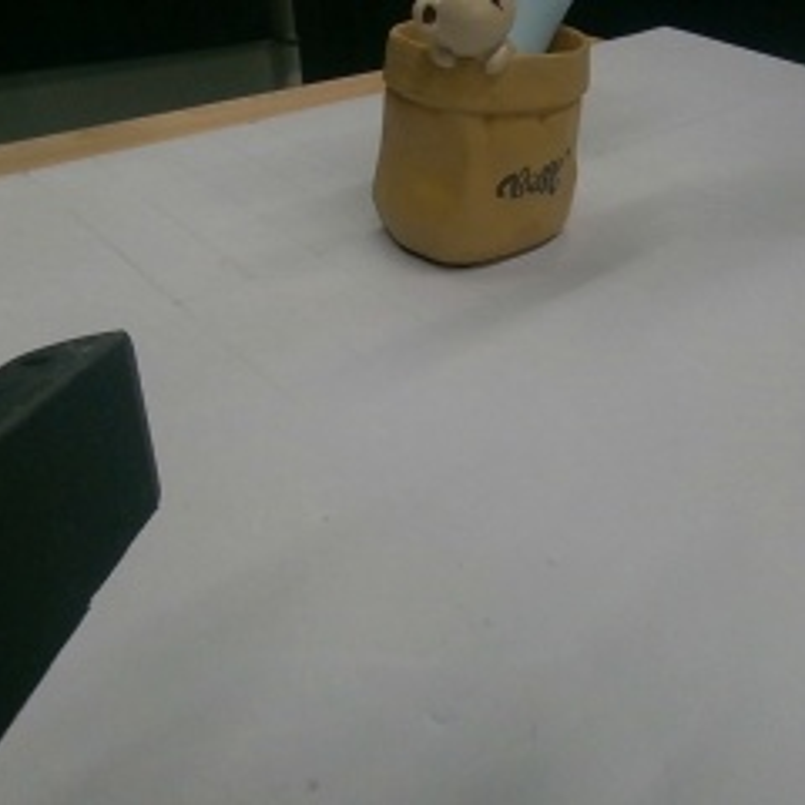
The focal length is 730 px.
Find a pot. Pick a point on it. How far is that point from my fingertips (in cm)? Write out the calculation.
Where the fingertips would meet: at (509, 372), depth ≈ 10.8 cm
Pot: at (481, 142), depth ≈ 25.9 cm
Ahead = object depth - fingertip depth = 25.9 - 10.8 = 15.1 cm
Right of the fingertips ≈ -0.3 cm
Down from the fingertips ≈ -8.8 cm
Total distance = sqrt(ahead^2 + right^2 + down^2) = sqrt(15.1^2 + (-0.3)^2 + (-8.8)^2) = 17.5 cm
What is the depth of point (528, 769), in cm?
14.0
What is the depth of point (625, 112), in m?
0.456
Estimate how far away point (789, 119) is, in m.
0.465
